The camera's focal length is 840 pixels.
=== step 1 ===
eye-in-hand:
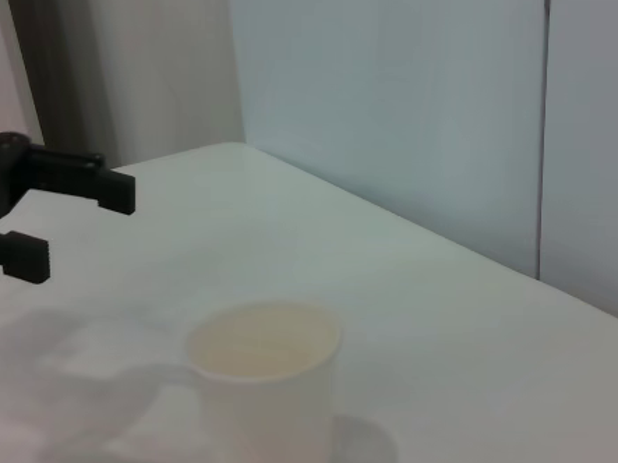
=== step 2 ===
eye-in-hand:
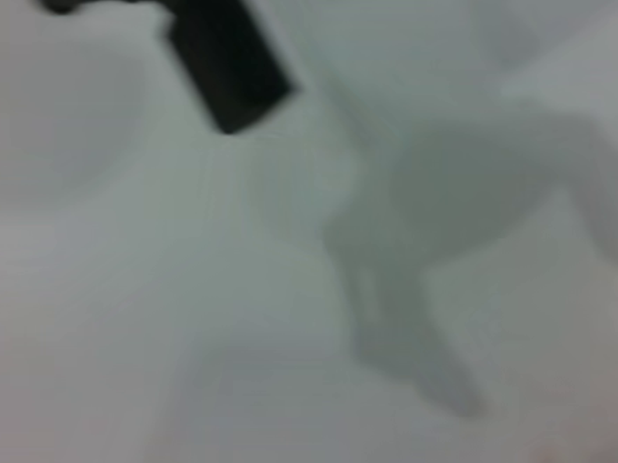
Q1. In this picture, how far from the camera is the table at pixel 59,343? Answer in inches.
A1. 9.8

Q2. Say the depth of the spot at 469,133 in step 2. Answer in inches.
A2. 11.1

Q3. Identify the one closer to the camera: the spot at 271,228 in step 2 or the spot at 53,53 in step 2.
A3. spot at 271,228 in step 2

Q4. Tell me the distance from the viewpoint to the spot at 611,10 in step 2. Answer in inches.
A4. 12.1

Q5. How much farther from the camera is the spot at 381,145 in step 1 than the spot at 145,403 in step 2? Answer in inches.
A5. 18.0

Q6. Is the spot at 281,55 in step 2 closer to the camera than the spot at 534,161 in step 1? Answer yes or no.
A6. Yes

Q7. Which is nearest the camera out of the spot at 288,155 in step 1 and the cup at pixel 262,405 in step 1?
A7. cup at pixel 262,405 in step 1

